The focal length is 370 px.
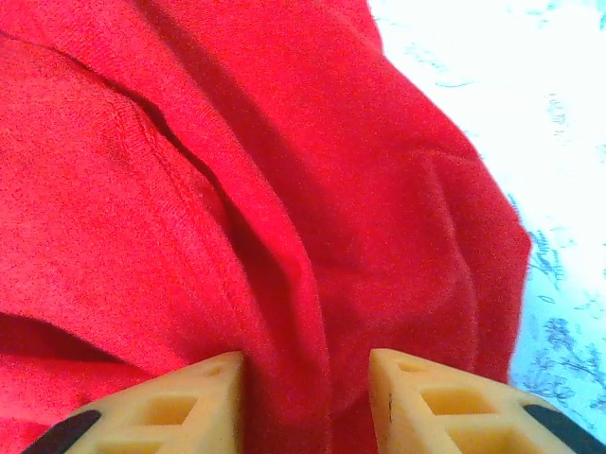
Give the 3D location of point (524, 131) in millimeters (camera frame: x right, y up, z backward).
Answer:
(130, 57, -219)

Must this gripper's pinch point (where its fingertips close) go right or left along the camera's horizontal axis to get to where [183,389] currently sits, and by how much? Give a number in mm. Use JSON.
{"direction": "left", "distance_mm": 25}

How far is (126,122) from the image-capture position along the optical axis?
9.8cm

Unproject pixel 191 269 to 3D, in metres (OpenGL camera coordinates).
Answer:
(-0.029, -0.011, -0.094)

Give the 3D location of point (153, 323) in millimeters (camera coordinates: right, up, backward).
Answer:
(-38, -24, -93)

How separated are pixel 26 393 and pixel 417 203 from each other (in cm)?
13.2

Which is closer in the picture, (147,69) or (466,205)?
(147,69)

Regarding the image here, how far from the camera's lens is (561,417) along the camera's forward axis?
0.060m

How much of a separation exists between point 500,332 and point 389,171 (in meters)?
0.082

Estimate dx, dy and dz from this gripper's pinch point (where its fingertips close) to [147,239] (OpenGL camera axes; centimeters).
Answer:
(-4.2, 3.2, -0.1)

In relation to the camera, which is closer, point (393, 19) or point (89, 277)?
point (89, 277)

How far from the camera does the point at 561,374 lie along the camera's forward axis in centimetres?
20.9

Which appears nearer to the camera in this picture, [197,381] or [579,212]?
[197,381]

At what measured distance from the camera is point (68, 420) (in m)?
0.062

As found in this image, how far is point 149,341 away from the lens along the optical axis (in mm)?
92

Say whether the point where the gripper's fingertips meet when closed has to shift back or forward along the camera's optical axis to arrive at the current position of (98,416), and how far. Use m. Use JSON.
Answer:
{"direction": "back", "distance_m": 0.031}

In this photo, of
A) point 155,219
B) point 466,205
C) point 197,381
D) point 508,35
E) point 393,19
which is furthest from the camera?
point 508,35

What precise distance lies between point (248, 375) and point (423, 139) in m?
0.118

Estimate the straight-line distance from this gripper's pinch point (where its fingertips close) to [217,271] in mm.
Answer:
34

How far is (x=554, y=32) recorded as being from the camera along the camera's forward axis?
23.3 centimetres

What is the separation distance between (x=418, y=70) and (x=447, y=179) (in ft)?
0.270

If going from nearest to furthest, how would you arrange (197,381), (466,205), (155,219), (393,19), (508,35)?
(197,381), (155,219), (466,205), (393,19), (508,35)

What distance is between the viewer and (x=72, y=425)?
0.060 m

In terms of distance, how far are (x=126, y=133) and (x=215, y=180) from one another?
1.03 inches

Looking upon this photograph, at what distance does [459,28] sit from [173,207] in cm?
20.4

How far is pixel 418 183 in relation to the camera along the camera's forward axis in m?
0.145

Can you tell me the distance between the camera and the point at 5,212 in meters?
0.090
